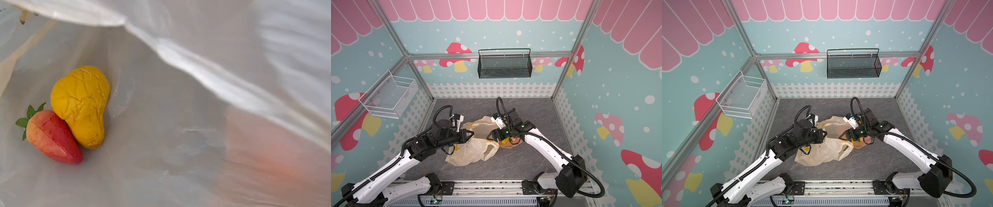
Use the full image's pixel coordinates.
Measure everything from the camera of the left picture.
(1) What's the distance from my viewpoint to pixel (56, 150)? No need to be exact.
Solution: 0.28 metres, roughly.
(2) Estimate the distance between the camera and the red strawberry at (54, 140). No need to be exact.
Solution: 0.28 metres, roughly.
(3) If I'm looking through this camera, how far away is the wrinkly yellow-orange fruit at (82, 103)? No need to be exact.
Solution: Approximately 0.28 metres.
(4) In the actual world, pixel (73, 133) is how far from the red strawberry at (54, 140)? No need to be exact.
Solution: Somewhere around 0.02 metres.
(5) Give me the range from the camera to pixel (28, 125). No need to be exact.
Solution: Maybe 0.29 metres.
(6) Is pixel (99, 99) less than 0.15 metres from the camera?
Solution: no
(7) the depth at pixel (117, 134)? No need to be exact.
Solution: Looks like 0.31 metres.
(8) Are the camera and pixel (73, 133) less than 0.2 metres apart?
Solution: no
